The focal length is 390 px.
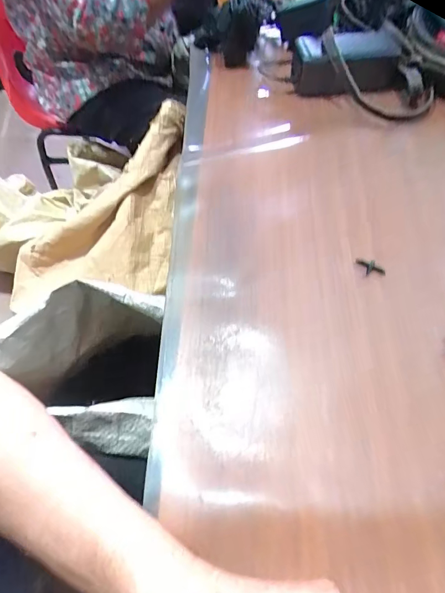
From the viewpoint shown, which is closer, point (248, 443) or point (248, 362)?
point (248, 443)

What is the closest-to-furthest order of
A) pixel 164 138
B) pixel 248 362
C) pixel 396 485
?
pixel 396 485, pixel 248 362, pixel 164 138

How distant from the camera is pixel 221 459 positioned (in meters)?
0.280

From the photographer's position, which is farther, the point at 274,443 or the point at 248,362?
the point at 248,362

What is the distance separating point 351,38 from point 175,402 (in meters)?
0.529

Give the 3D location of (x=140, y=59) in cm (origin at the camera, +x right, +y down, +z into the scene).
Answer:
(-17.6, -50.7, 83.2)

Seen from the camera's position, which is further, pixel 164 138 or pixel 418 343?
pixel 164 138

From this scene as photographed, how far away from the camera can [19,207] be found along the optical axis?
1.049 meters

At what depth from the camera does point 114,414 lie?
391mm

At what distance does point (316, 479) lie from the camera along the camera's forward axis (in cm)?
27.2

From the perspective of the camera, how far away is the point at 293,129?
19.07 inches

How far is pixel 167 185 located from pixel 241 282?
42.8 centimetres

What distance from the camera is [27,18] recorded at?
77.4cm

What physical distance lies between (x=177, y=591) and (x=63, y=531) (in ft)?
0.223

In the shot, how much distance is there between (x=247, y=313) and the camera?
1.121 ft

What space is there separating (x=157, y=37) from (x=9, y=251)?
607mm

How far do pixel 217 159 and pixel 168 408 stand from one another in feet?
0.952

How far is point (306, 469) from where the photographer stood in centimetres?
27.6

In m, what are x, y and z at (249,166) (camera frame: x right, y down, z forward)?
(0.030, -0.148, 0.440)

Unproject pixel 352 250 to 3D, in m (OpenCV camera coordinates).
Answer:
(0.133, -0.047, 0.399)

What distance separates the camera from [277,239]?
1.259 feet

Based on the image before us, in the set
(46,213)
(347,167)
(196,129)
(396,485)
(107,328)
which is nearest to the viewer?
(396,485)

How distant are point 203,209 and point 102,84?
596 millimetres
